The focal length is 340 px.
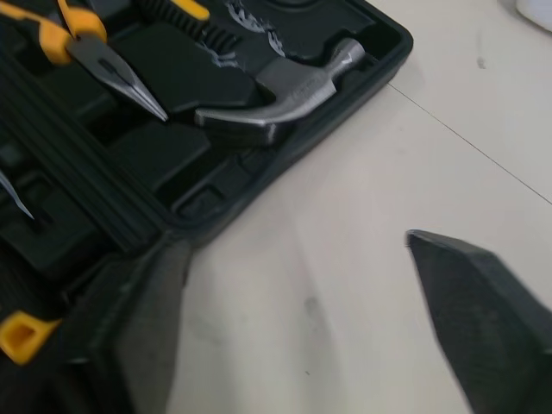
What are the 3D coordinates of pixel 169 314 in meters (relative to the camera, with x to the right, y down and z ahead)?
(-0.025, 0.025, 0.079)

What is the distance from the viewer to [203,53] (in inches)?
7.33

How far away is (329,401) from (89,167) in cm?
14.5

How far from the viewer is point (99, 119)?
0.167 m

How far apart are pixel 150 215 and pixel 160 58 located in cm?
9.1

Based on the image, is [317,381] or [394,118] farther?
[394,118]

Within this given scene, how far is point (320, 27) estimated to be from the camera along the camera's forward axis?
205 millimetres

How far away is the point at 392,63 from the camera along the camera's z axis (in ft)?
0.625

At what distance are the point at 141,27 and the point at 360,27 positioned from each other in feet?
0.437

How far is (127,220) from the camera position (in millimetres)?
144

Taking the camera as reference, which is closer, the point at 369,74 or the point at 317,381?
the point at 317,381

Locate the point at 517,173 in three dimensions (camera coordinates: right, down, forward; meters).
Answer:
(0.141, -0.019, 0.195)

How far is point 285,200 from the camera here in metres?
0.174

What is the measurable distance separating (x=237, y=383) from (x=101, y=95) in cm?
15.1

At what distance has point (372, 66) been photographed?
19.4 cm

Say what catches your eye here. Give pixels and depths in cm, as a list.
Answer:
- hammer (293, 86): 18.1 cm

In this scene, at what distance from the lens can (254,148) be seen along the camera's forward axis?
0.171 metres

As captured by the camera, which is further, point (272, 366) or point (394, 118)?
point (394, 118)
